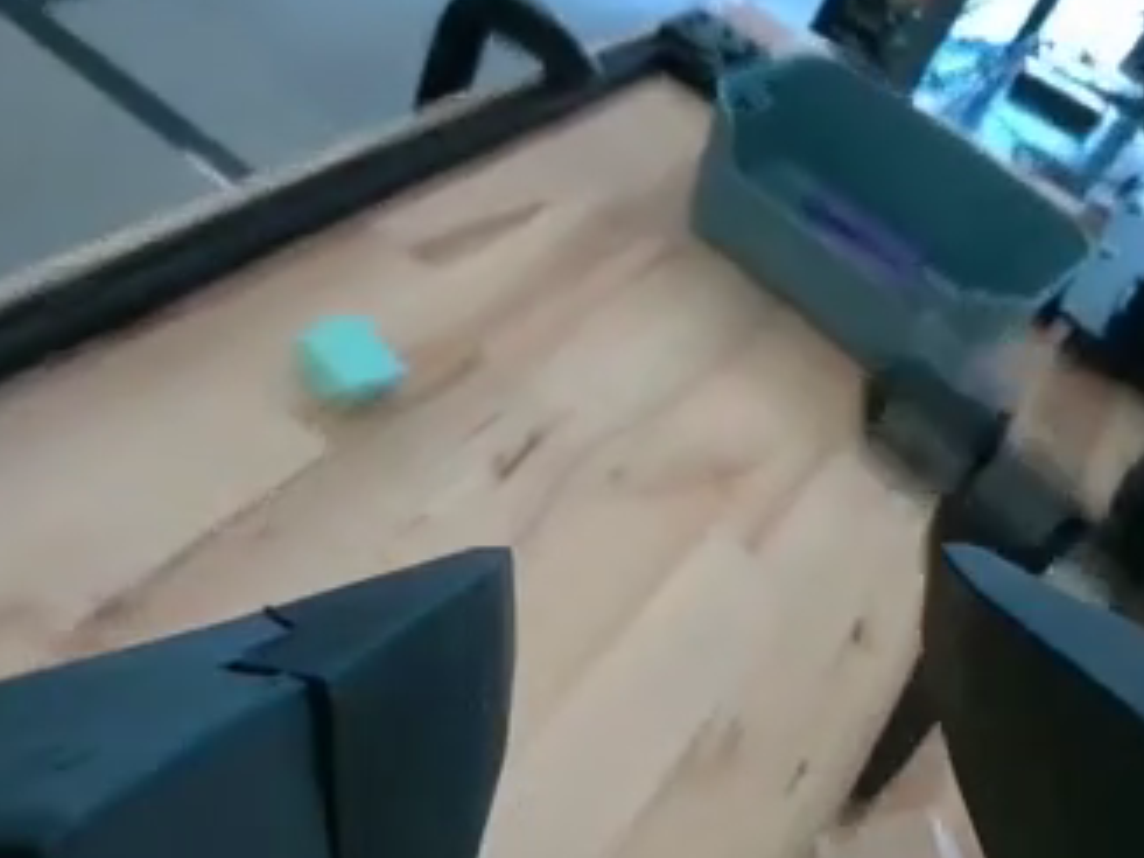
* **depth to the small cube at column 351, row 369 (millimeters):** 447
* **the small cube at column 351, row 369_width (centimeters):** 3.5
